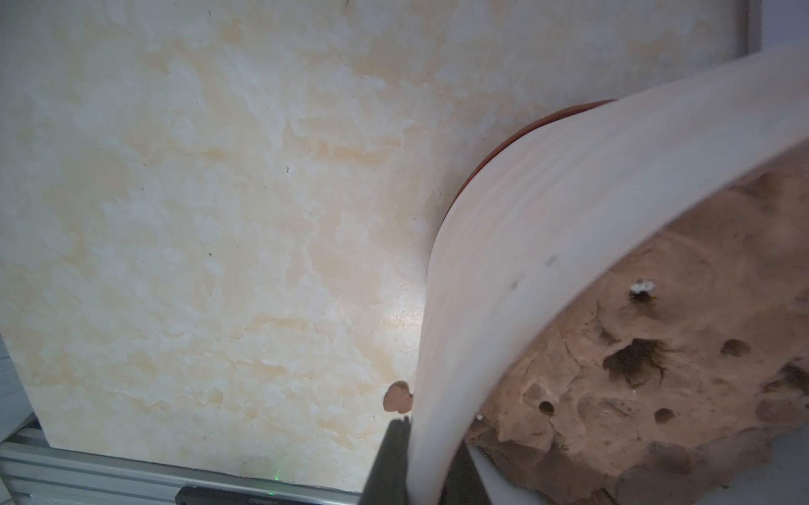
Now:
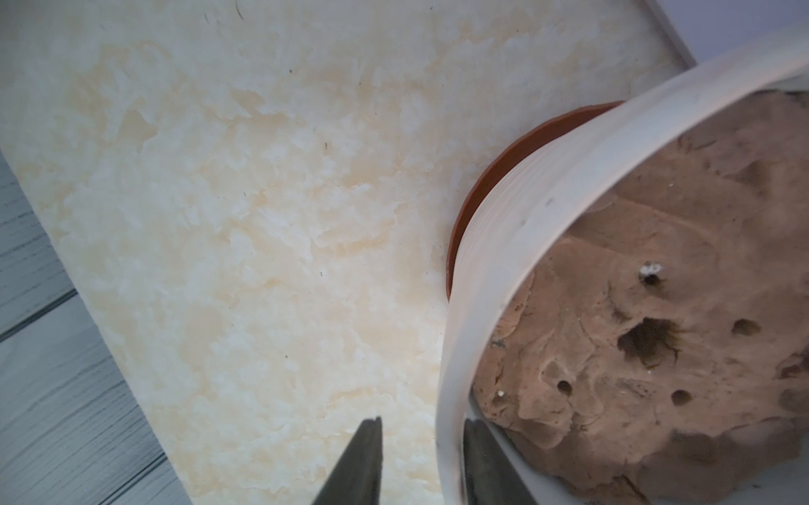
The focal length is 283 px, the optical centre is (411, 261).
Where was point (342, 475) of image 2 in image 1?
on the gripper
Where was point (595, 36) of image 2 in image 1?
[687, 31]
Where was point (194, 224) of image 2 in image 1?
[116, 23]
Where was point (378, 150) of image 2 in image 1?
[412, 44]
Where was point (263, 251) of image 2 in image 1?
[215, 108]
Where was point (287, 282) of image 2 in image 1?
[238, 163]
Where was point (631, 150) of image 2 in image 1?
moved
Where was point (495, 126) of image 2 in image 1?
[551, 82]
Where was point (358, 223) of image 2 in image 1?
[355, 126]
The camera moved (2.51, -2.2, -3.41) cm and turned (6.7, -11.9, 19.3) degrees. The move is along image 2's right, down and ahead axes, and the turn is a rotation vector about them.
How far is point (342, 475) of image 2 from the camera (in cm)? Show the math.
In image 1: it moves with the camera, so can't triangulate
Depth by eye ≈ 6.6 cm
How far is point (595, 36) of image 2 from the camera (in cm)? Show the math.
In image 1: (687, 31)
Lens distortion: small, but non-square pixels can throw off triangulation
Depth by eye ≈ 18.2 cm
